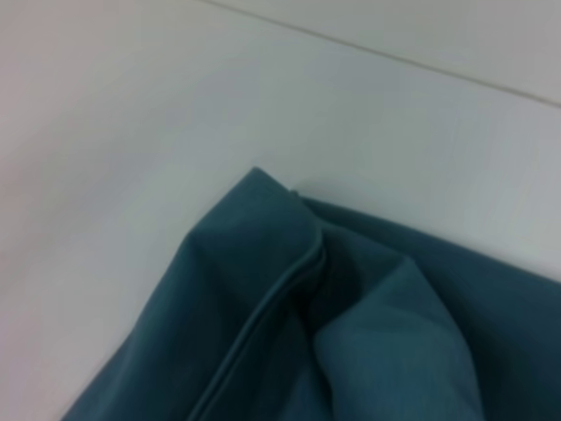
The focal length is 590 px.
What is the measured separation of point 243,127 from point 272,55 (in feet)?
0.210

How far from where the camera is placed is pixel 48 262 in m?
0.358

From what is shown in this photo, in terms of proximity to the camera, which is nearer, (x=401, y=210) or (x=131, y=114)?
(x=401, y=210)

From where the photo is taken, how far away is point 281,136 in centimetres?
36.5

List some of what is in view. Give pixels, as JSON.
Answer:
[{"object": "shirt", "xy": [368, 353]}]

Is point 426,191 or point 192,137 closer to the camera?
point 426,191

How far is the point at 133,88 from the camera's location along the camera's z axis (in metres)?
0.423

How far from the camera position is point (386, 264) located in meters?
0.288

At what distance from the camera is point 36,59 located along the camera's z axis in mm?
471

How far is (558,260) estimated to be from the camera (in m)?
0.280

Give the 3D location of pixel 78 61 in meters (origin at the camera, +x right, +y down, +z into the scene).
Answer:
(-0.152, -0.112, 0.455)

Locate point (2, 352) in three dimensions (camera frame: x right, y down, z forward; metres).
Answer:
(-0.153, 0.078, 0.331)

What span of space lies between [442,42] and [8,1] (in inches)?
15.01

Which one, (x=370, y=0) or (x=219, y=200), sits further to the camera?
(x=370, y=0)

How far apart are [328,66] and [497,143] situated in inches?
4.83

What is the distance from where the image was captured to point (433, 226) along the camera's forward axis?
1.002ft

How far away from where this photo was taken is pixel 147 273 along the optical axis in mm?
331

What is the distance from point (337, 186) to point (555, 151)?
0.385ft
